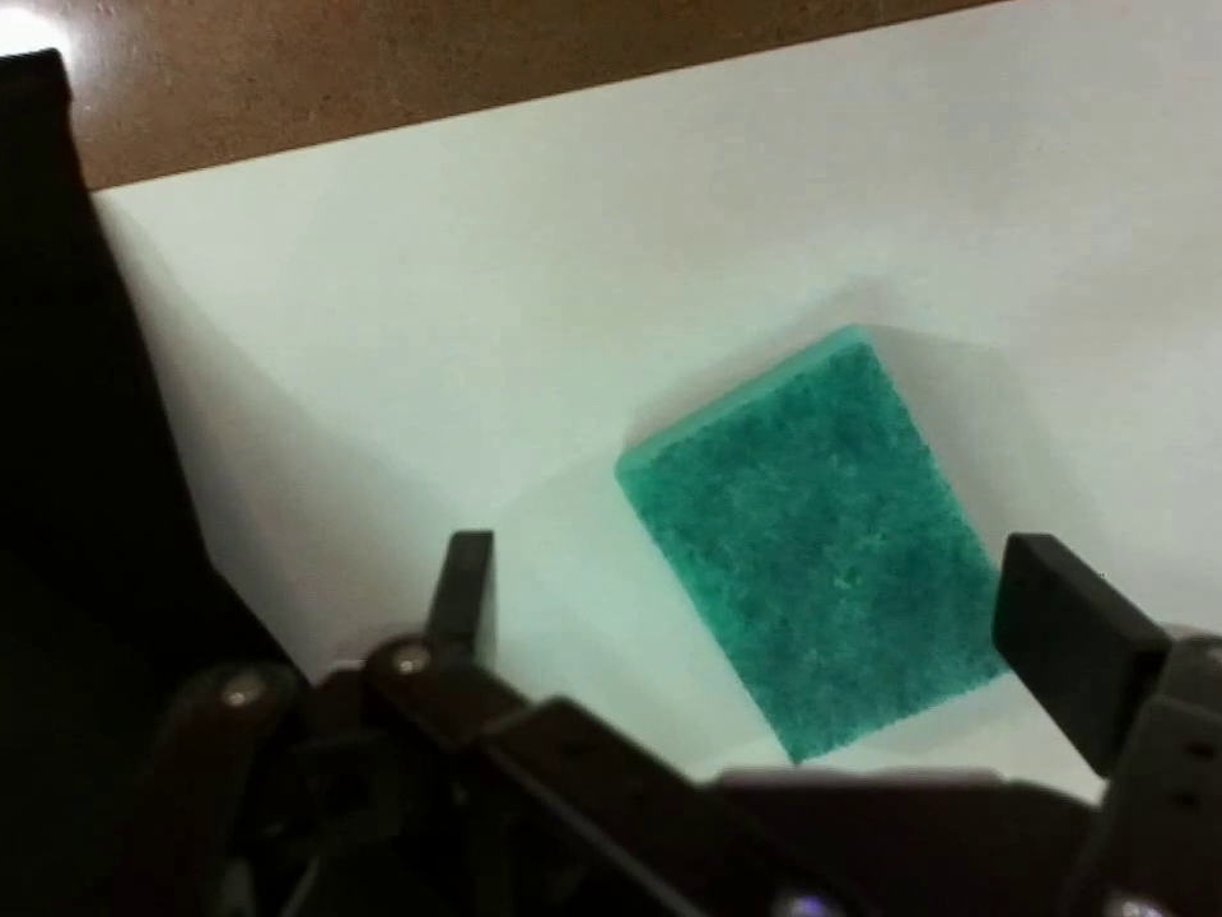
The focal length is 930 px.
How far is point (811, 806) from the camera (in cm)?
9.2
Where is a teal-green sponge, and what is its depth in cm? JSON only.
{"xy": [791, 494], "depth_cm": 20.9}
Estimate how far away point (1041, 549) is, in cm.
14.8
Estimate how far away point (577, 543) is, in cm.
22.9
